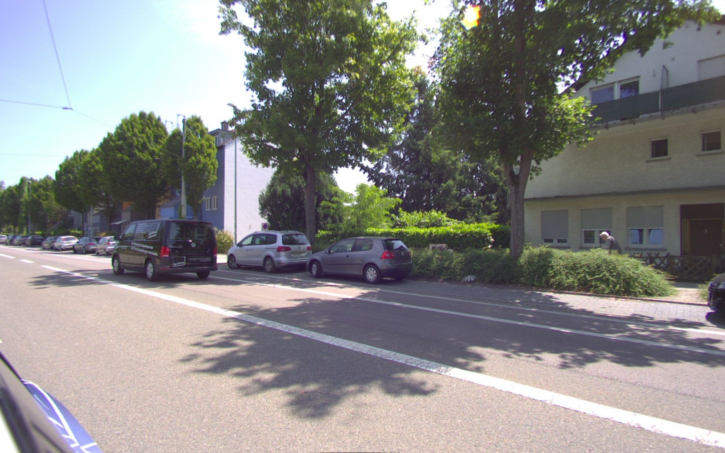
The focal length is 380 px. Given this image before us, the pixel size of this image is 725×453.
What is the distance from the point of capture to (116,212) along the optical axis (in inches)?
1988

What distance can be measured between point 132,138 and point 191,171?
9.92 metres

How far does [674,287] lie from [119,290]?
565 inches

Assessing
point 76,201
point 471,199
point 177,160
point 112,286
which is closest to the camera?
point 112,286

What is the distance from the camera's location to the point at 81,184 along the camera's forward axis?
144ft

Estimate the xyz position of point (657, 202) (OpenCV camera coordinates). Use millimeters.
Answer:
(12228, -905, 15319)

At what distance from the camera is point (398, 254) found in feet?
39.1

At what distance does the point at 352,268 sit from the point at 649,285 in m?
8.02

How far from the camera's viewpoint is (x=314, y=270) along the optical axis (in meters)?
13.4

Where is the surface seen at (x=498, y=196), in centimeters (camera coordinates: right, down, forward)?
(1525, -298, 4055)

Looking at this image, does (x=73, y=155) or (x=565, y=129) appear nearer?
(x=565, y=129)

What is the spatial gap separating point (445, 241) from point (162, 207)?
95.1 ft

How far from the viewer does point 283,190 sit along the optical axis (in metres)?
23.9

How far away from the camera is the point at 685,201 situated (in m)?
14.7

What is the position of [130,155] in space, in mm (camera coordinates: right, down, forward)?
(-21488, -6404, 35664)

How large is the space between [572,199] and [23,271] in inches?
917

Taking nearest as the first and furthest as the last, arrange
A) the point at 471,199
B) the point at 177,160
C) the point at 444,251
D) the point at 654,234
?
the point at 444,251, the point at 654,234, the point at 177,160, the point at 471,199

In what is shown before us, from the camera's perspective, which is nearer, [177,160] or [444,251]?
[444,251]

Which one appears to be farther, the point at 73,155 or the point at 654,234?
the point at 73,155

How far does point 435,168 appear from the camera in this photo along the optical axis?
33.1m

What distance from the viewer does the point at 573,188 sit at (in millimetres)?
17699

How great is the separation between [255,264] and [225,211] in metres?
19.2

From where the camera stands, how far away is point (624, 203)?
53.0 ft
